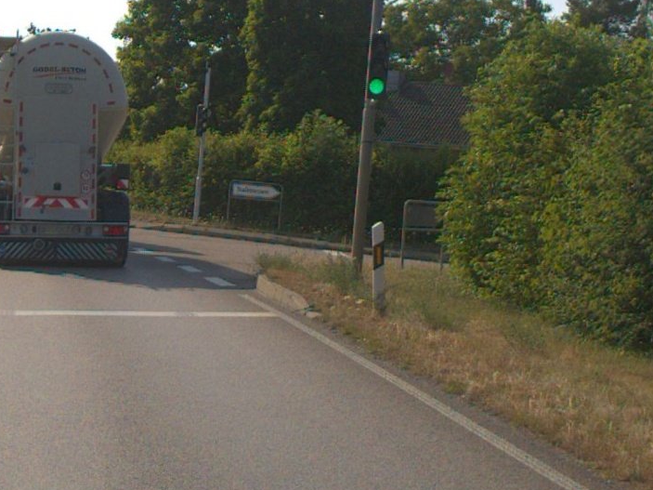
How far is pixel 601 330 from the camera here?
1535cm

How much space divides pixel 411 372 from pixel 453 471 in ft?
13.8

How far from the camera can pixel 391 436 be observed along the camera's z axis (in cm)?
926

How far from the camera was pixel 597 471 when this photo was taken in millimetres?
8336

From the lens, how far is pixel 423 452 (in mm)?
8715

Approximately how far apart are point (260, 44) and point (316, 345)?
3500cm

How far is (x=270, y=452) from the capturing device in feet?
27.9

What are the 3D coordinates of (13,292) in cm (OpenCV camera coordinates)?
(-405, 59, 1922)

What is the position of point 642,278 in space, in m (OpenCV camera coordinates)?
(2.96, 0.29, 14.73)

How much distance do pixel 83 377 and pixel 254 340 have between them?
3179mm

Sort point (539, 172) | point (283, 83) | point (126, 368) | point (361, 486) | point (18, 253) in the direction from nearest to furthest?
point (361, 486)
point (126, 368)
point (539, 172)
point (18, 253)
point (283, 83)

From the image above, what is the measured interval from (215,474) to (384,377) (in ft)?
13.9

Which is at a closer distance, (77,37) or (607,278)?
(607,278)

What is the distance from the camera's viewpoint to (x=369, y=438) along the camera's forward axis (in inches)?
360

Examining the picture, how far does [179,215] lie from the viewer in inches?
1795

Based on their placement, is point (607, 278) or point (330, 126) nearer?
point (607, 278)

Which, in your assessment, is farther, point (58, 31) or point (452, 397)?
point (58, 31)

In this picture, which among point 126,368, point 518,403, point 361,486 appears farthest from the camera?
point 126,368

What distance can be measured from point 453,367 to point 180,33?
143ft

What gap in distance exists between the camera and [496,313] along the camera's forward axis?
56.1ft

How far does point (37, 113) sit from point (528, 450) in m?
16.6

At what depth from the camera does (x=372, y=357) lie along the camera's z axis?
13.4 meters

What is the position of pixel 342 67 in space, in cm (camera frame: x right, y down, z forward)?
(48, -529, 4729)
